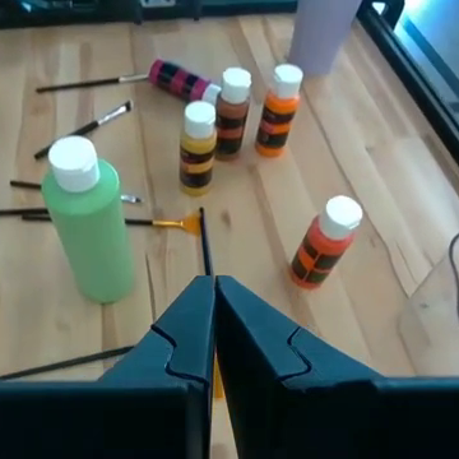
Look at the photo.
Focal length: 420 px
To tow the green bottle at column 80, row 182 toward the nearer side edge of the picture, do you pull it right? No.
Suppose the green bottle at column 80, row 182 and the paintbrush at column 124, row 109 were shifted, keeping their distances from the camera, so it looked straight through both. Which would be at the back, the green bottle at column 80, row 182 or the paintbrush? The paintbrush.
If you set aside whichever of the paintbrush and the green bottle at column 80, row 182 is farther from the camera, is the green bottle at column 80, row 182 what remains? Yes.
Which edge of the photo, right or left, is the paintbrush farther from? Right.
